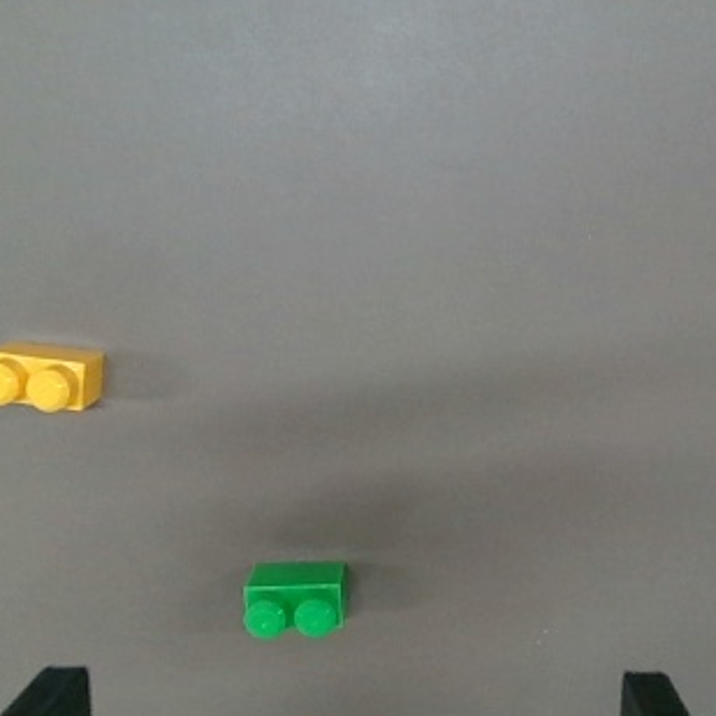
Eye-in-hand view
Quick check: width of the green two-stud brick?
(A) 8.9 cm (B) 4.3 cm (C) 18.8 cm
(B) 4.3 cm
What is the longest measurement of the green two-stud brick?
(A) 6.6 cm (B) 10.2 cm (C) 16.0 cm
(A) 6.6 cm
